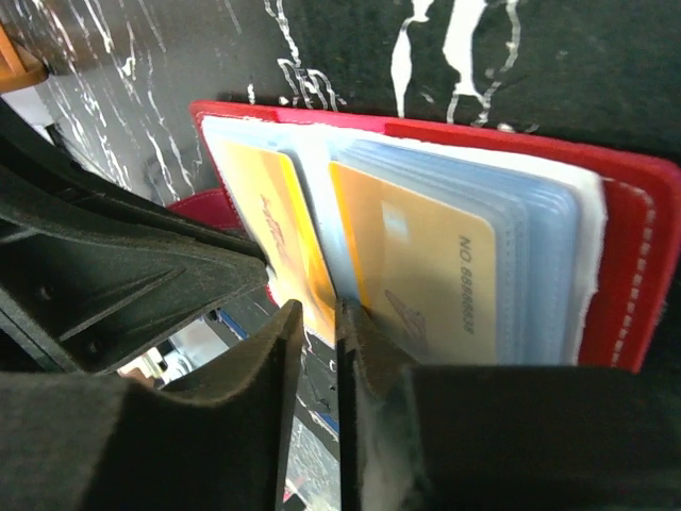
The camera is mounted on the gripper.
Straight-line range from the fingertips to the red cover at 642,185: 108mm.
In the photo, the gold card at 421,252 is found to the right of the gripper.
The distance between the lens and the gold card at 421,252 is 93mm.
